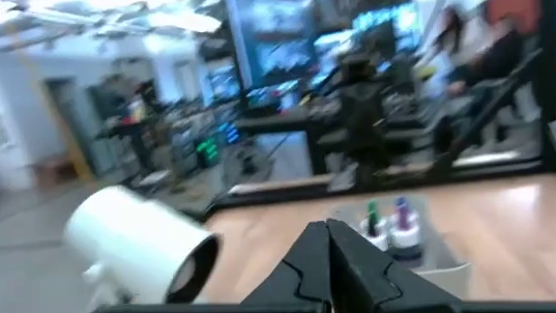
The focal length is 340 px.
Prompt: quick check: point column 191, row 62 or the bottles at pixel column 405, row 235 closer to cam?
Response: The bottles at pixel column 405, row 235 is closer to the camera.

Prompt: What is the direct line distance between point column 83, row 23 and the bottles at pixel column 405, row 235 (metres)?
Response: I'd say 5.26 m.

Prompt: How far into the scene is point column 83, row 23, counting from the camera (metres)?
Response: Its depth is about 4.50 m.

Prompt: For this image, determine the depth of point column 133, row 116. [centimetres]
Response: It's 444 cm away.

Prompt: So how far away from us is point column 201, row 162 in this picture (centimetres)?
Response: I'd say 462 cm.

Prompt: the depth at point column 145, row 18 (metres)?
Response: Approximately 4.50 m.

